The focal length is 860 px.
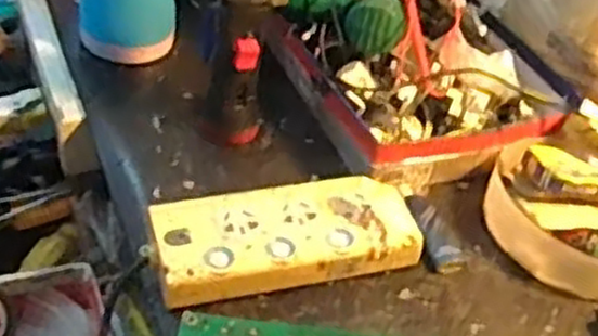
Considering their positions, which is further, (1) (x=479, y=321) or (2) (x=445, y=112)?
(2) (x=445, y=112)

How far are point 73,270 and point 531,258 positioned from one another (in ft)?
1.117

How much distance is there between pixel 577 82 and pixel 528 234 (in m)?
0.171

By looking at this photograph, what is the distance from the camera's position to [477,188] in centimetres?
67.7

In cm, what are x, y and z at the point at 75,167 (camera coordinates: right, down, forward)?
(-18.4, -0.1, 70.6)

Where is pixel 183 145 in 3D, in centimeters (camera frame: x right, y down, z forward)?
(-9.1, -1.8, 67.5)

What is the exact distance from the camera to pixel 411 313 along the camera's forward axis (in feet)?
1.881

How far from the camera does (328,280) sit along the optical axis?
22.87 inches

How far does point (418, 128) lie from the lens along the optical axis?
0.686 m

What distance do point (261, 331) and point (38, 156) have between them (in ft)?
1.200

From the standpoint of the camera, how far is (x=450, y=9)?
0.714m

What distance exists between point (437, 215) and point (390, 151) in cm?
5.7

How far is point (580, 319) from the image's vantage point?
1.944ft

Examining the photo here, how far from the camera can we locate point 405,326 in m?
0.564

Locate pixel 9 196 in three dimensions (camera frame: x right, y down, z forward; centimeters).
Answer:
(-25.0, 2.4, 74.3)

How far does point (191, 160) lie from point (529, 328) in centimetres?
27.2

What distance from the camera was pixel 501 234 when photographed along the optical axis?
0.620m

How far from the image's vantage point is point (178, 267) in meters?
0.542

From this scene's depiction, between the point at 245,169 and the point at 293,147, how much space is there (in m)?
0.048
